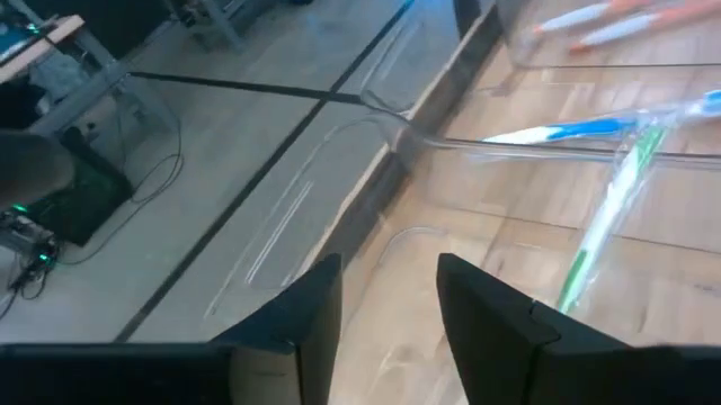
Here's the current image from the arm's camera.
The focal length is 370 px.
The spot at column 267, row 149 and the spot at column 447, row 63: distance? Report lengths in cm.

It comes to 187.7 cm.

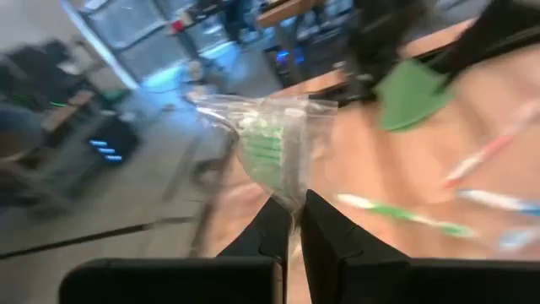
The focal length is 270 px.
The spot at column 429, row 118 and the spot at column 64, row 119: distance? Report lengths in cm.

It comes to 380.0 cm.

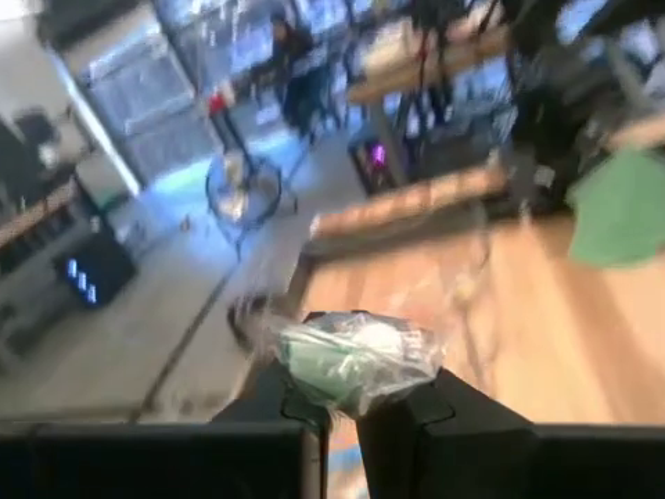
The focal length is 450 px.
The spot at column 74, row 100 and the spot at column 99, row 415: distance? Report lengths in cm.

It comes to 357.9 cm.

